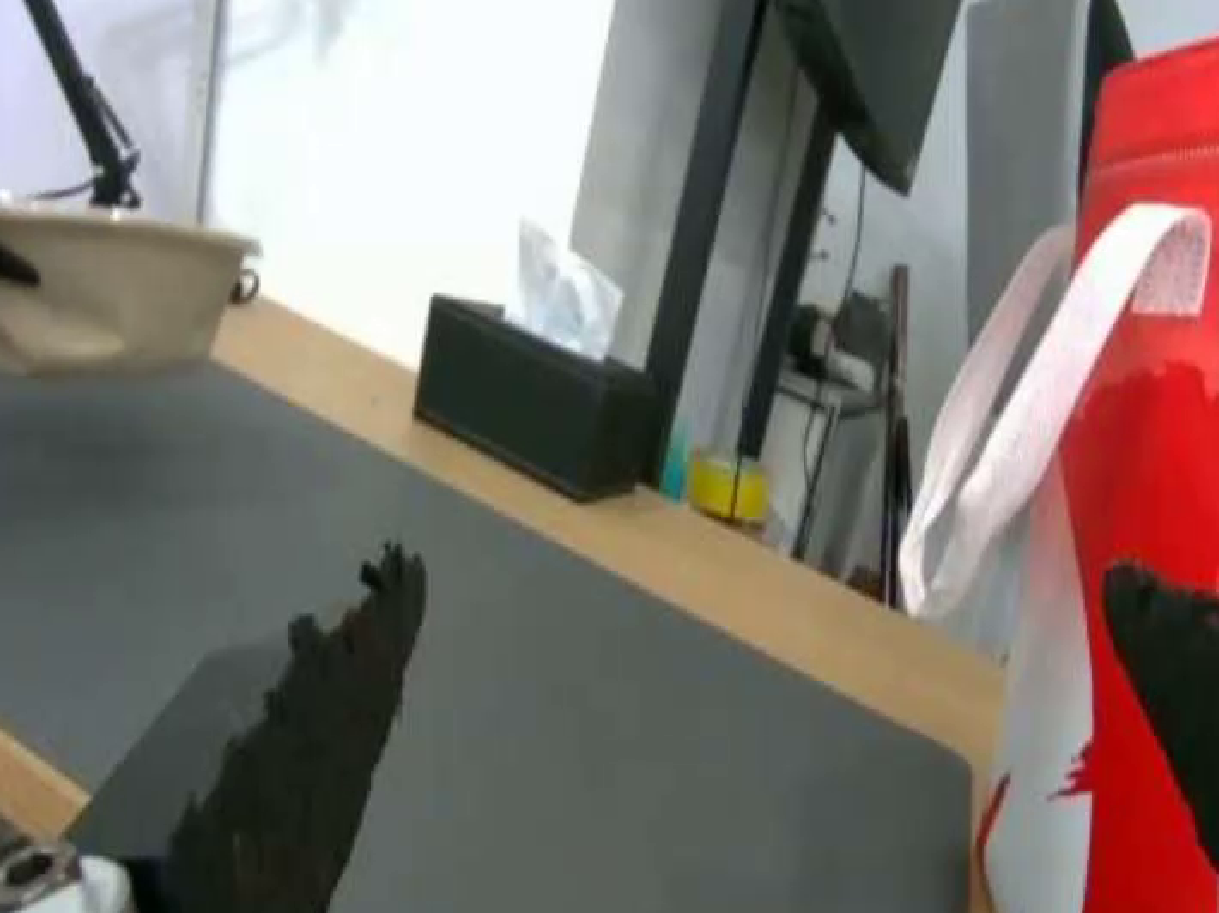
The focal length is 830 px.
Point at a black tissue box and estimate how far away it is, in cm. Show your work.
Position in the image: (560, 416)
Endpoints: (425, 352), (648, 454)
Size in pixels = sqrt((648 - 425)**2 + (454 - 352)**2) = 245 px
Real size ~ 25.5 cm
Depth = focal length * real size / size in pixels = 830 * 25.5 / 245 = 86.4 cm
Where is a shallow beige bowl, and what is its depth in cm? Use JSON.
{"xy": [131, 296], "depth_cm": 54.2}
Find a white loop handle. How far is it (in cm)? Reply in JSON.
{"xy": [1149, 256], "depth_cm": 26.2}
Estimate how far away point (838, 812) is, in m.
0.50
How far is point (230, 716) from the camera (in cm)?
8.8
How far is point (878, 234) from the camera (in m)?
2.84
